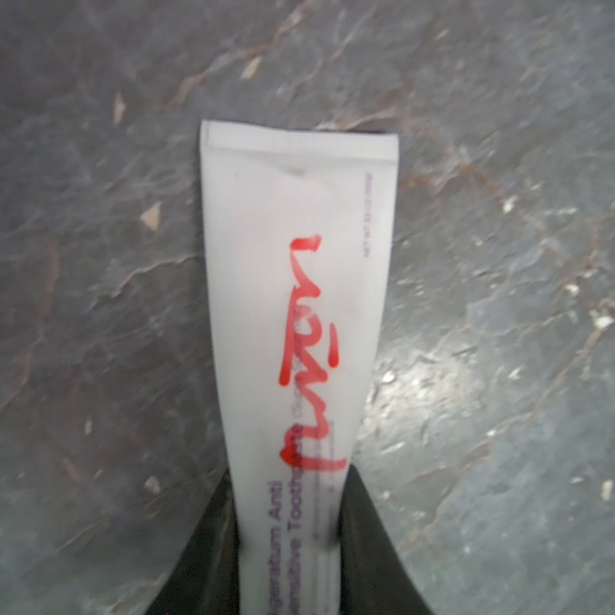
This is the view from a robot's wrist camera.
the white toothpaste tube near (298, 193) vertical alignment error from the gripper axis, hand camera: up 7.2 centimetres
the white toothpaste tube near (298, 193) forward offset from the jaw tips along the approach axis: 2.4 centimetres
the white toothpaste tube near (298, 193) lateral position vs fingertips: right 0.3 centimetres
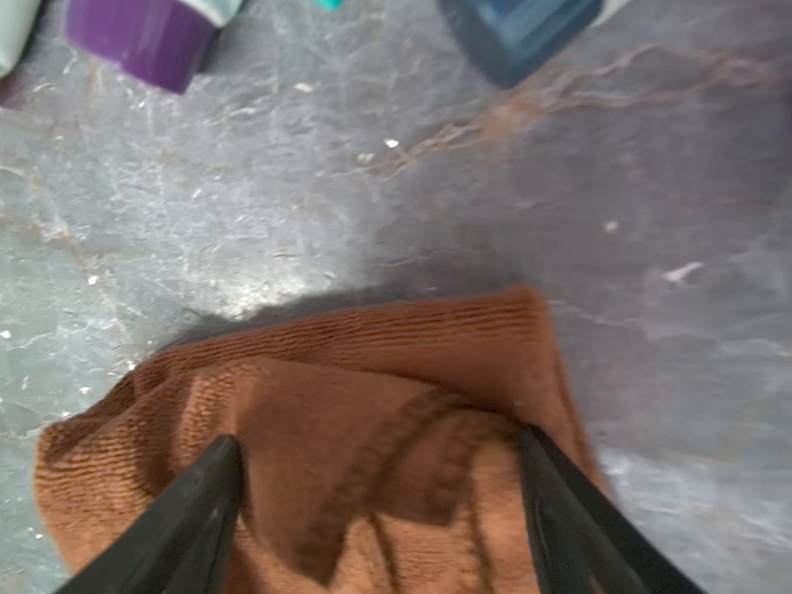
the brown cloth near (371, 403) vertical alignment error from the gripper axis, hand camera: up 2.1 centimetres
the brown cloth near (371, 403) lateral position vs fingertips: left 0.2 centimetres
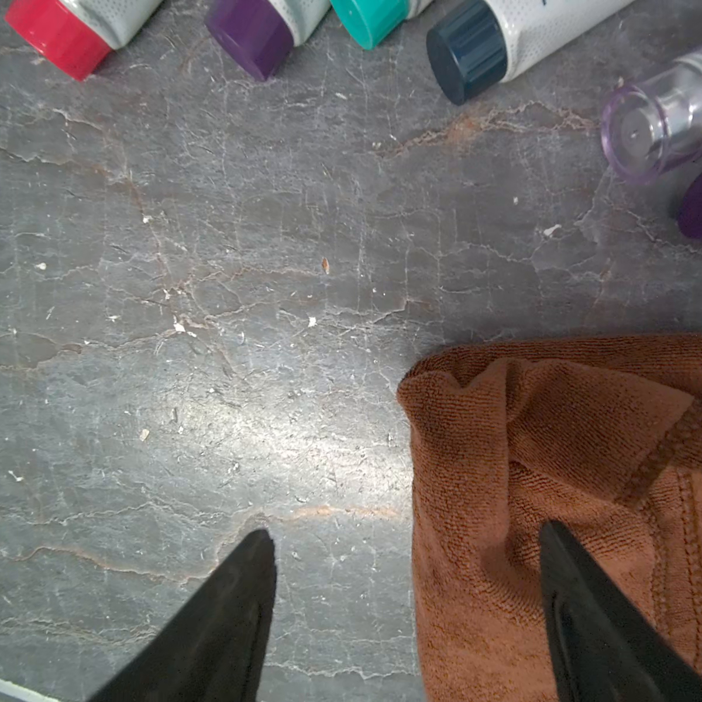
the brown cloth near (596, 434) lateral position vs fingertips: right 6.6 centimetres
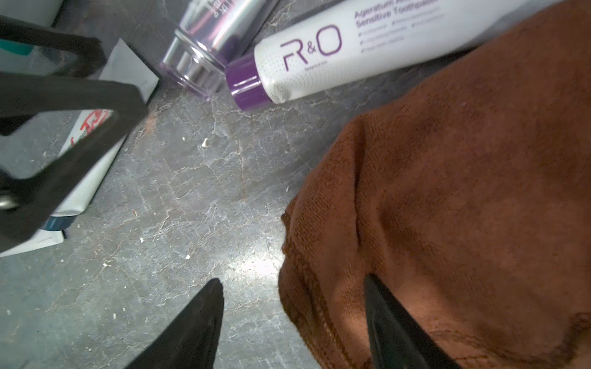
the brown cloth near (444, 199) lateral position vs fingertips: right 7.2 centimetres
